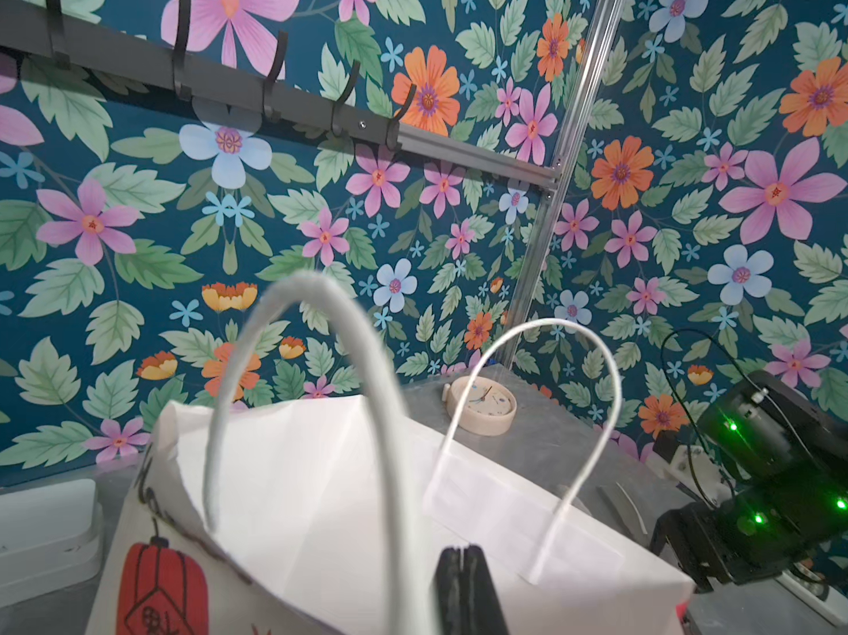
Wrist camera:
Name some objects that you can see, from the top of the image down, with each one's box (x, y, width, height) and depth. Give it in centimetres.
black hook rack: [172, 0, 20, 101], 33.9 cm
beige round clock: [442, 376, 76, 60], 68.2 cm

